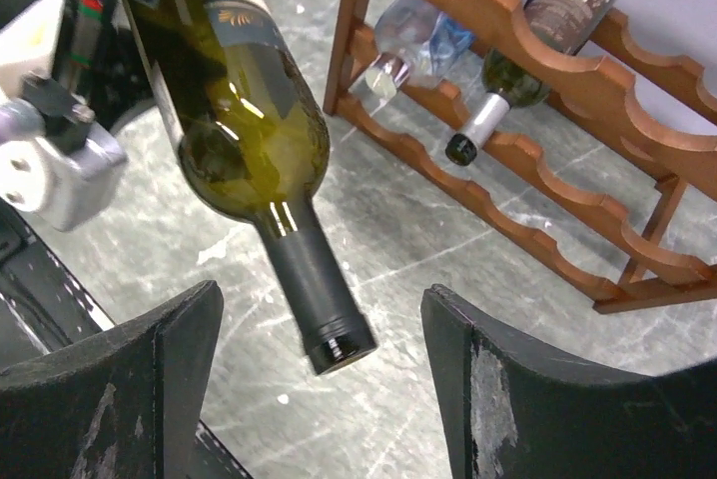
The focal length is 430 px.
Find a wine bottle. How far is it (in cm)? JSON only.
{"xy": [422, 41], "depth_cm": 37.1}
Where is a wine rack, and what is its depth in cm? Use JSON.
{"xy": [684, 159], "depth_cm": 30.7}
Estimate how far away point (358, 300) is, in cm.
49.5
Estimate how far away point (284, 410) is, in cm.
45.3
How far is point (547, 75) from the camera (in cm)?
32.4
